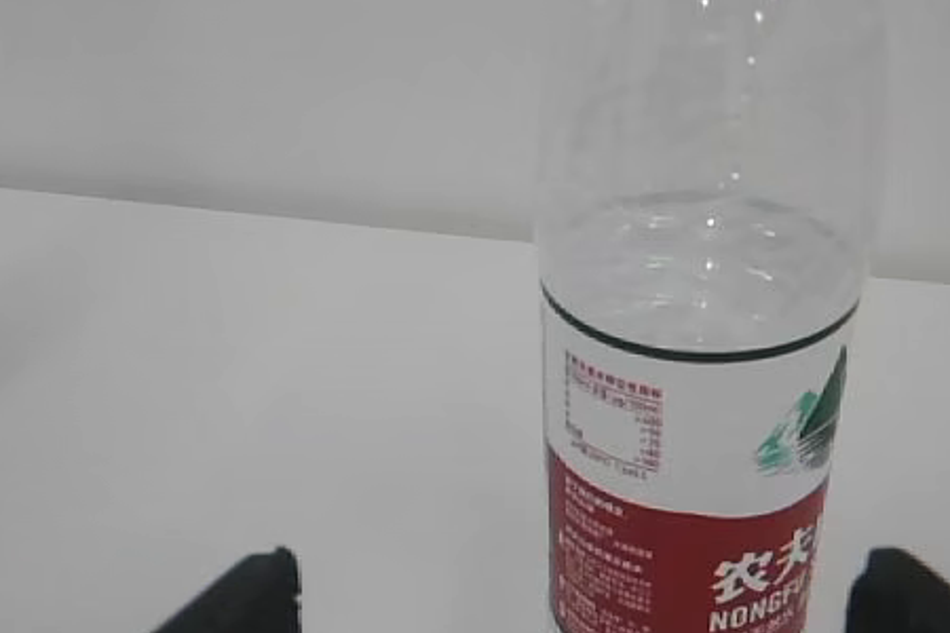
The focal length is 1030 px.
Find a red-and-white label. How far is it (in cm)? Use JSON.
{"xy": [687, 461], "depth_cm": 18.9}
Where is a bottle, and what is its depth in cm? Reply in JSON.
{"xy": [710, 150], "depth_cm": 16.6}
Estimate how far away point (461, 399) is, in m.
0.377
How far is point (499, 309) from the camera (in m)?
0.428
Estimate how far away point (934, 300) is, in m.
0.431
